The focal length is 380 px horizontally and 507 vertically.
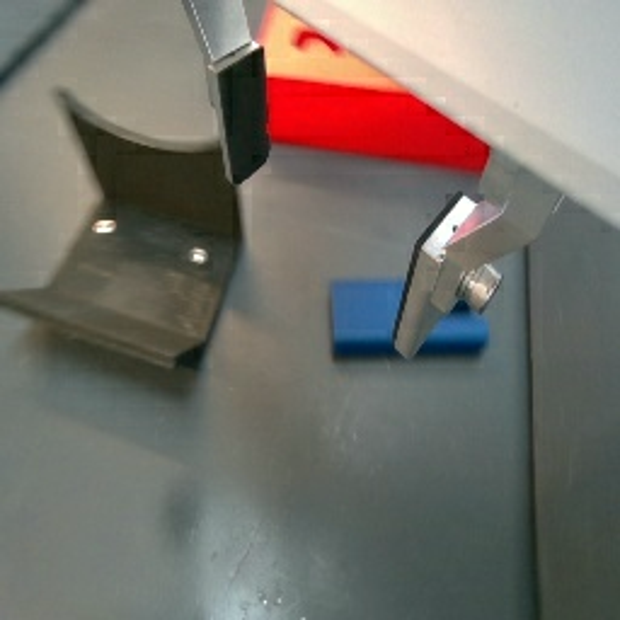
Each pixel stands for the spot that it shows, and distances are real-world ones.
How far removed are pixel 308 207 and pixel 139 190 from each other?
0.129 meters

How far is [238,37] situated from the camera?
0.478 ft

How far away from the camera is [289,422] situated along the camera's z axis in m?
0.229

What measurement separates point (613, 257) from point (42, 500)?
351 mm

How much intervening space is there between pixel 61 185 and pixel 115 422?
178 mm

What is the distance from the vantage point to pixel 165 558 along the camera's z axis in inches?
7.77

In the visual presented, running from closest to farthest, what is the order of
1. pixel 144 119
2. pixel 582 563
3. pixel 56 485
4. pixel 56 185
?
pixel 582 563 < pixel 56 485 < pixel 56 185 < pixel 144 119

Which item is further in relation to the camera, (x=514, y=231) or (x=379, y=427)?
(x=379, y=427)

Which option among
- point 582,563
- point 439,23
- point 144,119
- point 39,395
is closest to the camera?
point 439,23

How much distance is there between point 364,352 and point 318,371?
0.102 feet

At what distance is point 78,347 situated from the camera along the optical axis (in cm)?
24.9

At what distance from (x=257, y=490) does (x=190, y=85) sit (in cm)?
30.3

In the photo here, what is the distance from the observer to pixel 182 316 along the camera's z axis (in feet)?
0.827

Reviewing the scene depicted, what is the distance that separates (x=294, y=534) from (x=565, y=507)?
0.141 m

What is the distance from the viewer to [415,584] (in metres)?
0.194

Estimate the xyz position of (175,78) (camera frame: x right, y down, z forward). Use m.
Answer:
(-0.128, -0.175, 0.377)

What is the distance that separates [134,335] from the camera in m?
0.220

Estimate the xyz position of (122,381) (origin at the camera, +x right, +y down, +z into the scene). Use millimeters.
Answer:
(-115, 34, 239)

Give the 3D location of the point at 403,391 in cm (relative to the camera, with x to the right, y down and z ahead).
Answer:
(6.4, 3.9, 23.9)

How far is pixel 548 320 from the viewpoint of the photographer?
0.798 ft

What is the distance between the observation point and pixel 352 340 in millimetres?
237

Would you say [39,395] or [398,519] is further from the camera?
[39,395]

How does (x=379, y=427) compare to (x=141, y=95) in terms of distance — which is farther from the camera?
(x=141, y=95)
